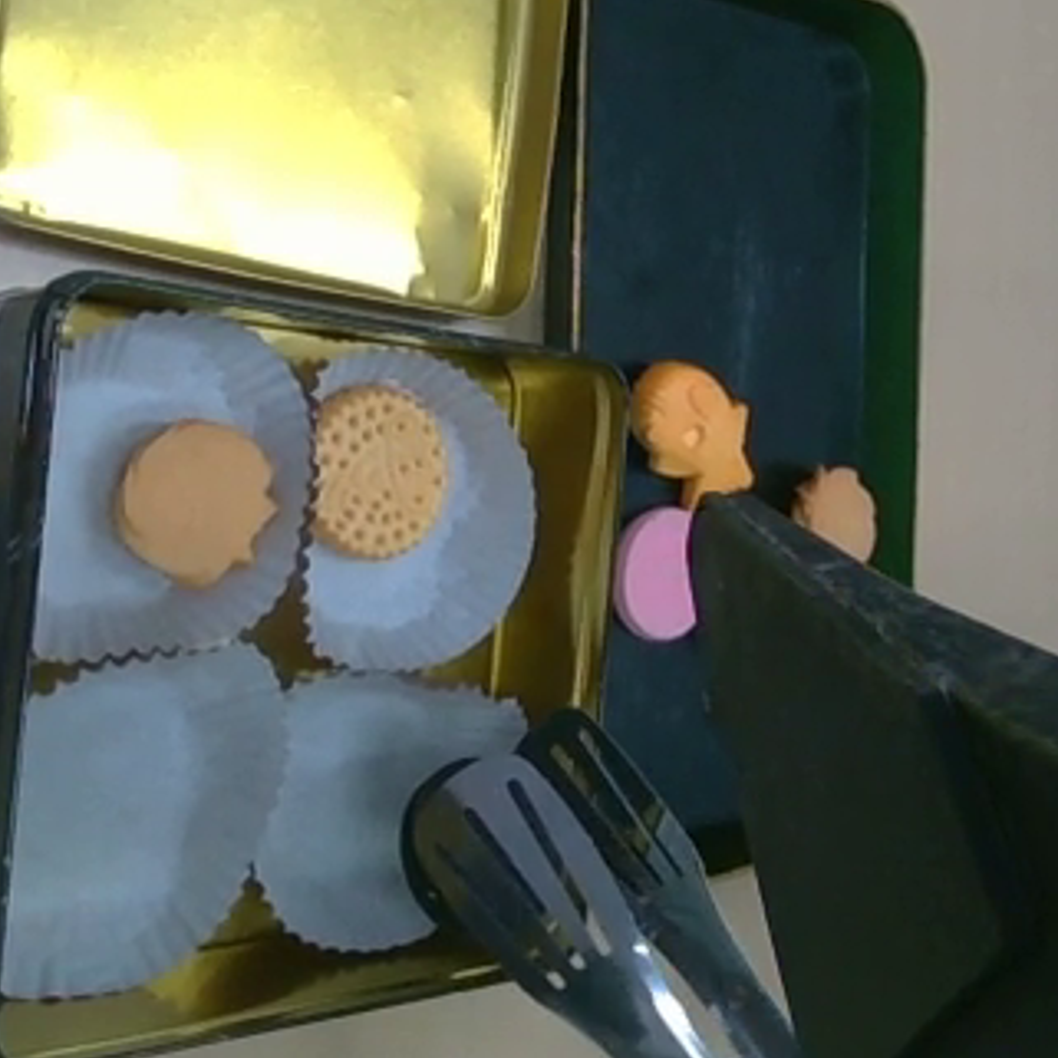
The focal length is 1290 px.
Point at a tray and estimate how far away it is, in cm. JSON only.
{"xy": [275, 47], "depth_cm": 35.9}
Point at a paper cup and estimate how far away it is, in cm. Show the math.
Position in the image: (149, 763)
Edges: (134, 986), (158, 660)
Size in the image = √((158 − 134)² + (986 − 660)²) = 327 px
Physical size ≈ 7.9 cm
Distance = focal length × physical size ÷ size in the image = 1290 × 7.9 ÷ 327 = 31.2 cm
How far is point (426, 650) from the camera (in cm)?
36.4
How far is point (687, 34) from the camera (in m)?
0.452
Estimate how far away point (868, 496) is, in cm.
48.3
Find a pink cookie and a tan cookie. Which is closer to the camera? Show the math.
Pink cookie: at (657, 604), depth ≈ 43.0 cm
Tan cookie: at (377, 440), depth ≈ 36.0 cm
Depths: 36.0 < 43.0
Closer: tan cookie
